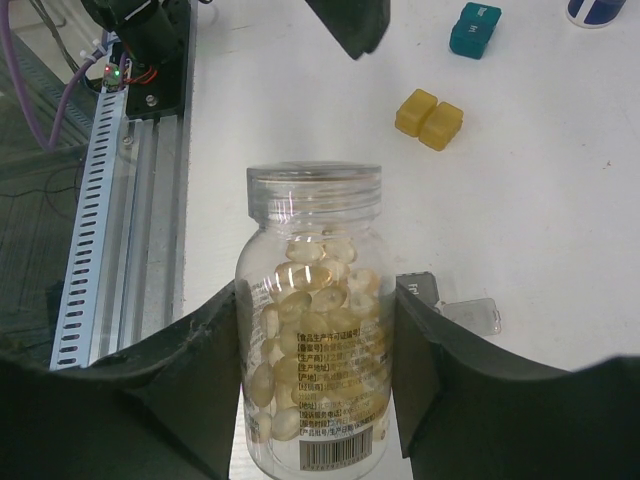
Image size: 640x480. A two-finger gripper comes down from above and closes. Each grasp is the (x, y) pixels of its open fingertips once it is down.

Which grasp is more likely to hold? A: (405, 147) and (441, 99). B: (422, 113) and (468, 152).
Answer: A

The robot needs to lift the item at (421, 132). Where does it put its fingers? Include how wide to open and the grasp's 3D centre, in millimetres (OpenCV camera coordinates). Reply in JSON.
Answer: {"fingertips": [[388, 123], [467, 123]], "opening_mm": 79, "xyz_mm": [108, -121, 395]}

